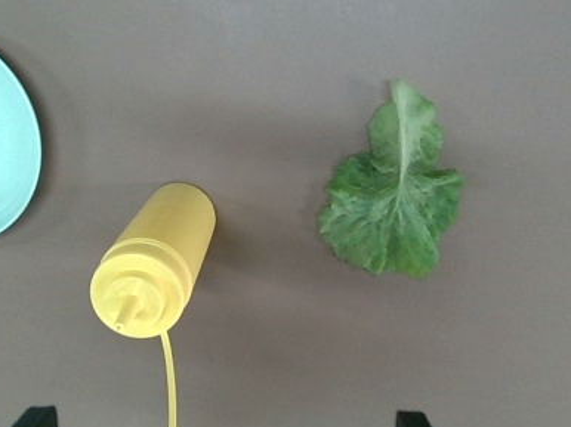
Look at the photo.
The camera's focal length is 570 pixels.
Prompt: Counting objects from the left edge of the photo, would the leaf be counted before the yellow squeeze bottle at (145, 275)?
Response: No

Prompt: Which appears later when sweeping across the photo from right to left, the yellow squeeze bottle at (145, 275) or the leaf?
Response: The yellow squeeze bottle

